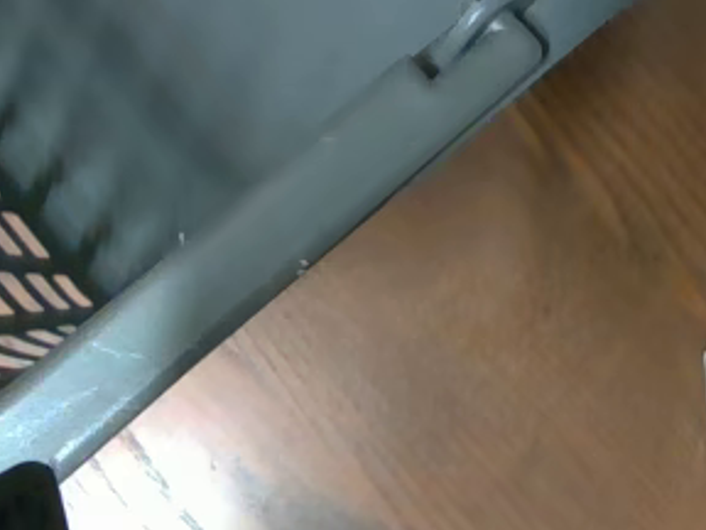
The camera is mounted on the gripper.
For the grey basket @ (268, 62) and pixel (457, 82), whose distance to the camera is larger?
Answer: grey basket @ (268, 62)
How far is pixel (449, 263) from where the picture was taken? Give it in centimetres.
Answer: 39.9
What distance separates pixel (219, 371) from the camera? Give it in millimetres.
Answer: 392
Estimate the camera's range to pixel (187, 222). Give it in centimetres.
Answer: 36.8
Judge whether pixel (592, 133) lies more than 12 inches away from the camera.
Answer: Yes.
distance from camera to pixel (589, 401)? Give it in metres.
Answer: 0.394
